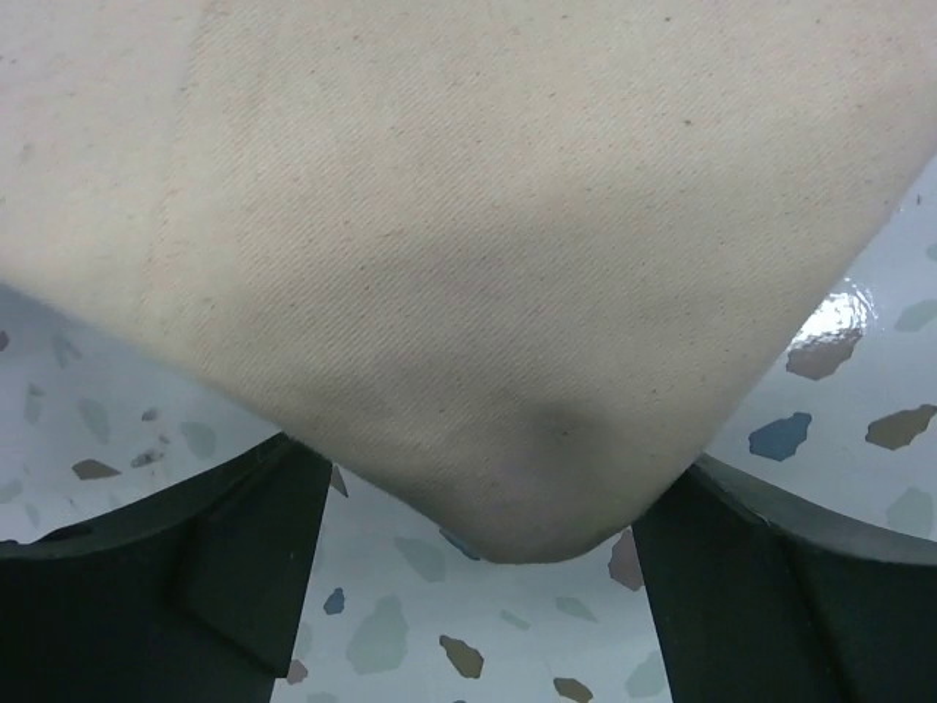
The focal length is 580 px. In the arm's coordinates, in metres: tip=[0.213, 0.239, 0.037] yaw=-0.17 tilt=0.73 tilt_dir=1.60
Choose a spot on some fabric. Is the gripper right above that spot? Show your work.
Fabric: pixel (495, 245)
Going straight down, the gripper lands at: (474, 429)
Offset right in the image ≈ 0.014 m
Offset up in the image ≈ 0.045 m
Image right, in the arm's axes = (cos(yaw), sin(yaw)) = (cos(-0.17), sin(-0.17)) = (0.986, -0.169)
Image up, in the arm's axes = (-sin(yaw), cos(yaw)) = (0.169, 0.986)
Move = offset right × image right + offset up × image up = 0.014 × (0.986, -0.169) + 0.045 × (0.169, 0.986) = (0.021, 0.042) m
New position = tip + move = (0.213, 0.239) + (0.021, 0.042) = (0.234, 0.281) m
Length of the move = √(0.021² + 0.042²) = 0.047 m
Lined up (within 0.02 m)? 0.047 ≥ 0.02, so no
